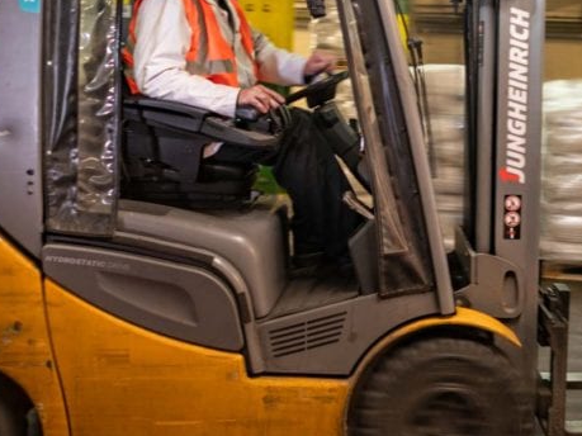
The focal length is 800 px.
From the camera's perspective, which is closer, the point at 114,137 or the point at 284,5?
the point at 114,137

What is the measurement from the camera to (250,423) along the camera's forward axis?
2.81 metres

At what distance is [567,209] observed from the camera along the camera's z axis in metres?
6.36

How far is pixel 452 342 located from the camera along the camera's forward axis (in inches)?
109

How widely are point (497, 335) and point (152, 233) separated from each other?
4.09 feet

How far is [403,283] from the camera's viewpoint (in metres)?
2.76

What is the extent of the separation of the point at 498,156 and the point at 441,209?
349 cm

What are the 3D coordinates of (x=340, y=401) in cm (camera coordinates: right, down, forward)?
(18, 62, 280)

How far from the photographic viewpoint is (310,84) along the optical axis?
342cm

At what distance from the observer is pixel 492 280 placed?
9.59 ft

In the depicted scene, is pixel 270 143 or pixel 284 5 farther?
pixel 284 5

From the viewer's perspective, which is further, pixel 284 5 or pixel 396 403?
pixel 284 5

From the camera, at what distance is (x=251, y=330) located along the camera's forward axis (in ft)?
9.14

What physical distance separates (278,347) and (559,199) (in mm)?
4267

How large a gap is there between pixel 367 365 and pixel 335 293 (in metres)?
0.30

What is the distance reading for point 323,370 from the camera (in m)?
2.80

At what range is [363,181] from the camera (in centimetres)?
294

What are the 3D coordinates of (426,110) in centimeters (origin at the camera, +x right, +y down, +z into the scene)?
(55, -44, 320)

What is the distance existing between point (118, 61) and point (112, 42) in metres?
0.07

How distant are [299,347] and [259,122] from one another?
812 mm

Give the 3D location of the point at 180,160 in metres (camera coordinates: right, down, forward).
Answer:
(-0.38, -0.21, 2.91)
